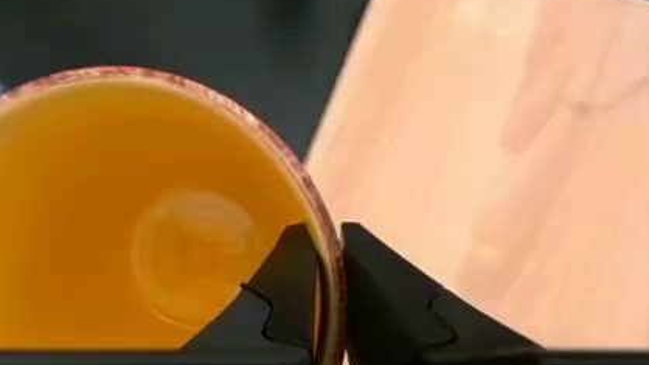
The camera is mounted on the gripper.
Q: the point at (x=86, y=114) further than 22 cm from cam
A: no
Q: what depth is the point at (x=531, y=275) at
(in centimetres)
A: 26.7 cm
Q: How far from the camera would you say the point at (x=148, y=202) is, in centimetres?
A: 13.1 cm
